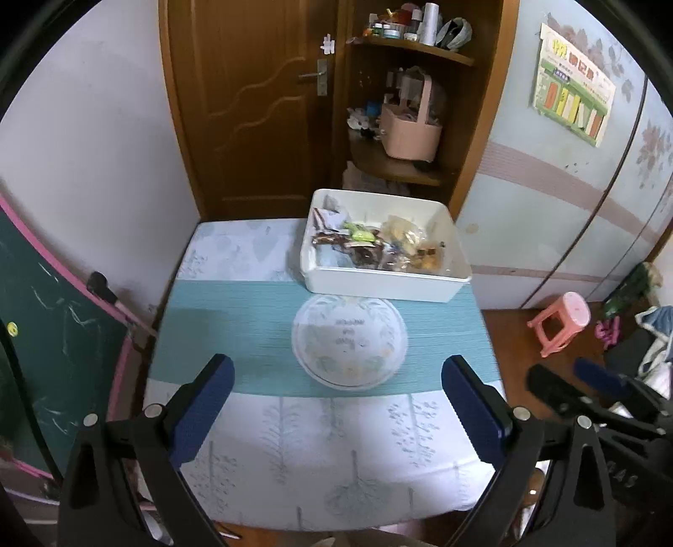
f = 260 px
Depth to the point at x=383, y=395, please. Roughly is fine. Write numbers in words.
thirty-nine centimetres
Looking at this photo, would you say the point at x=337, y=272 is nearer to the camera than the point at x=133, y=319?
yes
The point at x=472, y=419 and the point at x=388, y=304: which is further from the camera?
the point at x=388, y=304
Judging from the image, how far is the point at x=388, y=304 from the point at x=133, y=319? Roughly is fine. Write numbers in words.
sixty-seven centimetres
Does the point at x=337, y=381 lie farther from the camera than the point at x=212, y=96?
no
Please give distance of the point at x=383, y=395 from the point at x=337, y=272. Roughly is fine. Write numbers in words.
twenty-two centimetres
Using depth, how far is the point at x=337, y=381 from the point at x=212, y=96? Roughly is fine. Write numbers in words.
one hundred thirty-six centimetres
